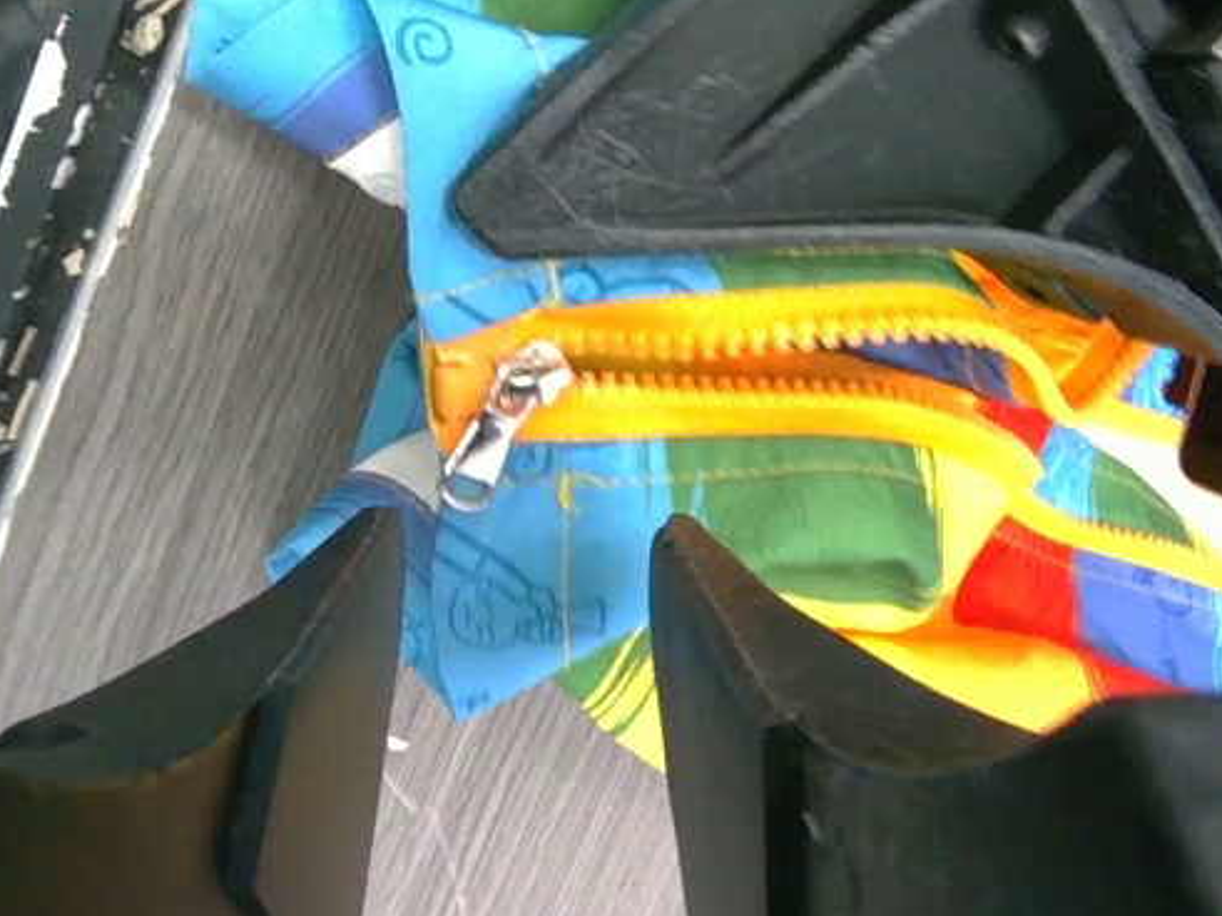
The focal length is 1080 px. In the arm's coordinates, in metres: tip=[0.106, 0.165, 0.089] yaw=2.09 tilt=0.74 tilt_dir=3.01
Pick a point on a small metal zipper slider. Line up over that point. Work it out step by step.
Small metal zipper slider: at (536, 377)
Spot straight below the gripper: (476, 498)
Gap right in the image ~ 0.007 m
Gap up in the image ~ 0.019 m
Image right, in the arm's axes = (cos(yaw), sin(yaw)) = (cos(2.09), sin(2.09)) = (-0.496, 0.868)
Image up, in the arm's axes = (-sin(yaw), cos(yaw)) = (-0.868, -0.496)
Move = gap right * image right + gap up * image up = 0.007 * (-0.496, 0.868) + 0.019 * (-0.868, -0.496) = (-0.020, -0.003) m
New position = tip + move = (0.106, 0.165) + (-0.020, -0.003) = (0.086, 0.162) m
Distance to move = sqrt((-0.020)**2 + (-0.003)**2) = 0.02022 m
Lined up before the move (within 0.02 m)? 0.02022 >= 0.02, so no
